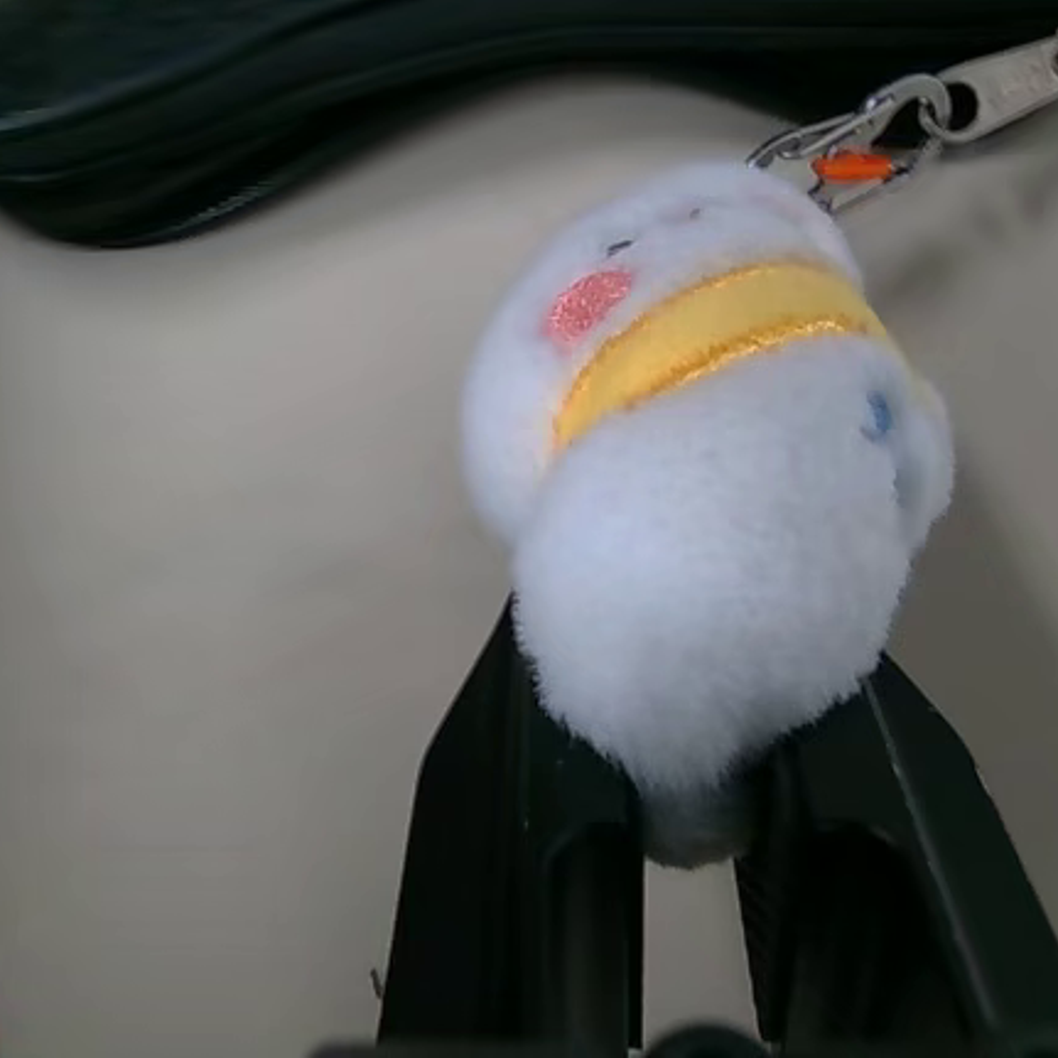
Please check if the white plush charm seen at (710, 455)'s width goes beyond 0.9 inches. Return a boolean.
true
